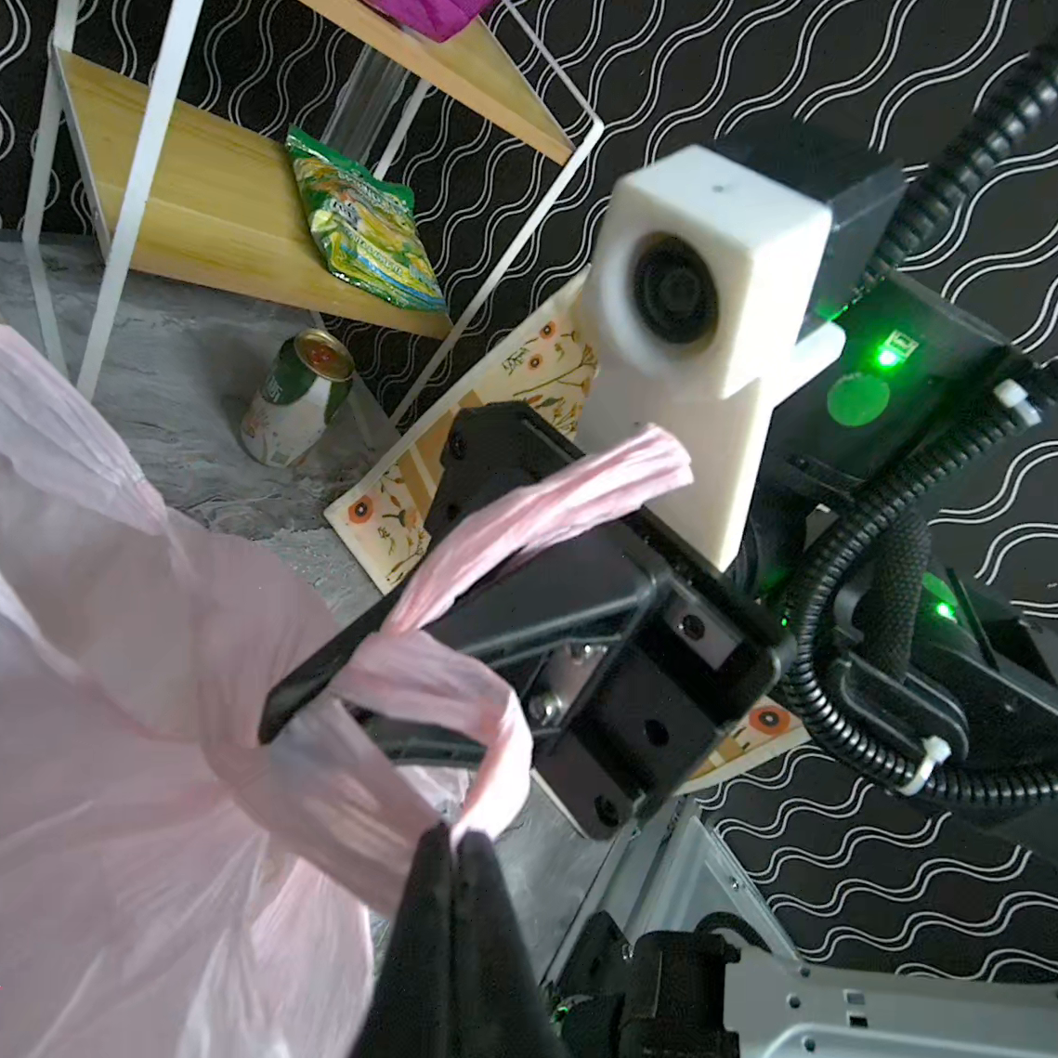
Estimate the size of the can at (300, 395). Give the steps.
True size: about 12.2 cm
Edge pixels: (265, 464), (331, 336)
Size in the image = sqrt((331 - 265)^2 + (464 - 336)^2) = 144 px
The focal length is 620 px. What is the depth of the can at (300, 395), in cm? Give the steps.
Depth = focal length * true size / size in the image = 620 * 12.2 / 144 = 52.5 cm
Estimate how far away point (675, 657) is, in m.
0.15
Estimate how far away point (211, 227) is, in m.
0.44
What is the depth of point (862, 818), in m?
0.58
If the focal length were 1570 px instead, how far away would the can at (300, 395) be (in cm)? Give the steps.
Depth = focal length * true size / size in the image = 1570 * 12.2 / 144 = 133.0 cm
